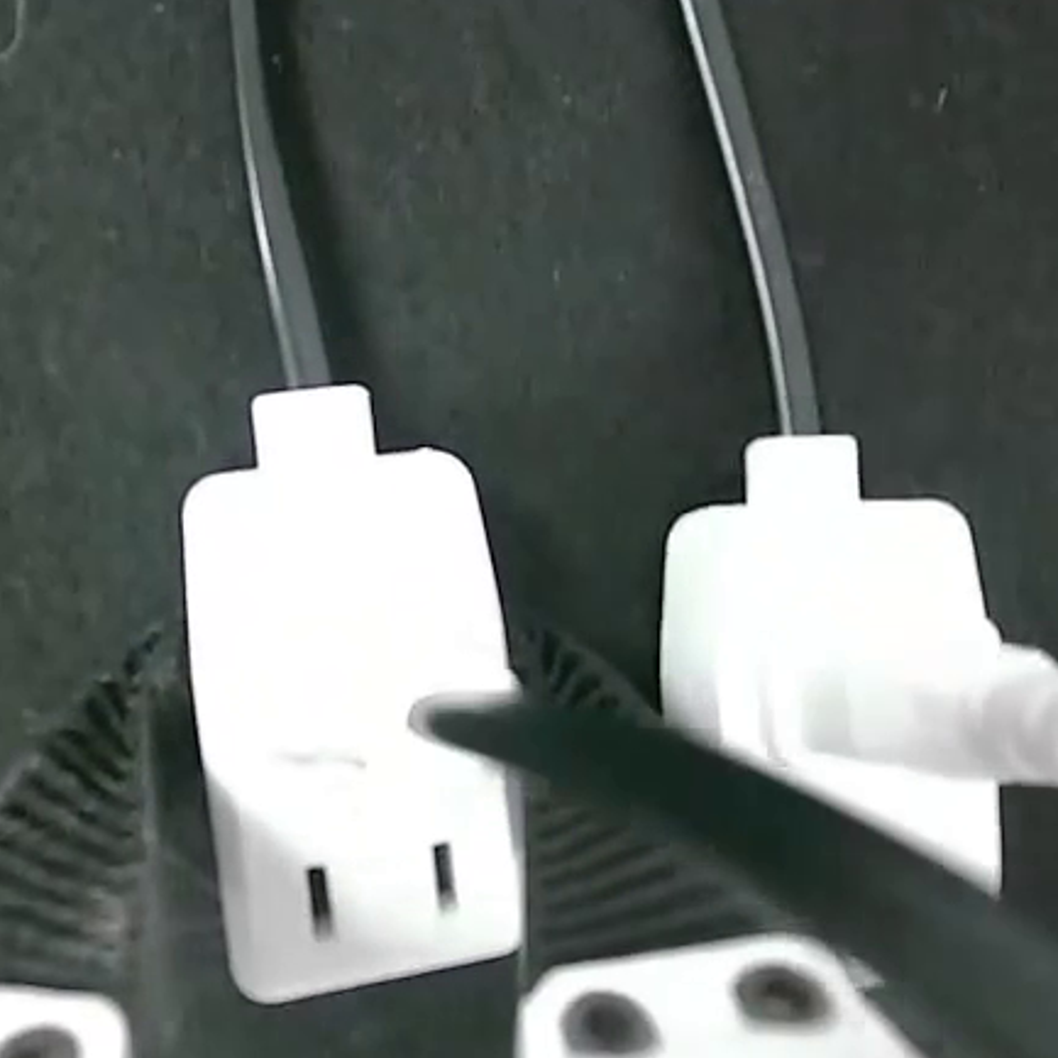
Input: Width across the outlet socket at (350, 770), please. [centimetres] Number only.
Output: 2.8
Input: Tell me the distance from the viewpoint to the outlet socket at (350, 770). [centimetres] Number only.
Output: 9.9
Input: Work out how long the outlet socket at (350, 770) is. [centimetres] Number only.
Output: 5.3
